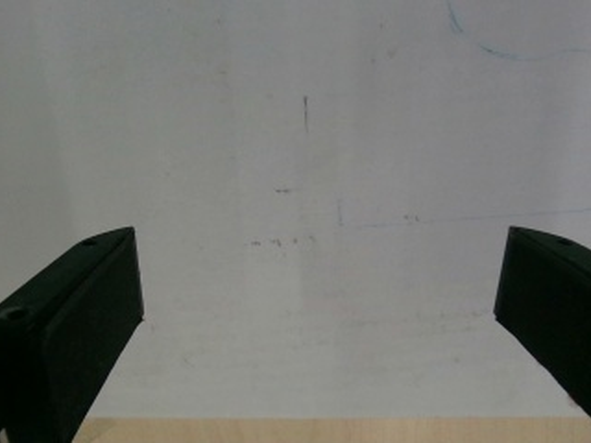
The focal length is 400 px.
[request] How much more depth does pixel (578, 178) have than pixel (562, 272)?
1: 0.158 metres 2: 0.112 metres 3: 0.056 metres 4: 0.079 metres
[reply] 2
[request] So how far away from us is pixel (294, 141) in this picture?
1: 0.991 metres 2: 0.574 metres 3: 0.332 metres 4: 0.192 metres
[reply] 4
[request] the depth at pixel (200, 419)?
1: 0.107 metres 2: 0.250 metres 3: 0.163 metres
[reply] 2
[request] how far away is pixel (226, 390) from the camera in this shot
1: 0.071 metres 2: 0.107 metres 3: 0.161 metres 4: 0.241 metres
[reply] 4
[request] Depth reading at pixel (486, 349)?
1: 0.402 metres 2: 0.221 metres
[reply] 2
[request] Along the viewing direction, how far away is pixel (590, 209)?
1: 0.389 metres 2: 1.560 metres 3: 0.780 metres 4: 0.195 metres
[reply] 4
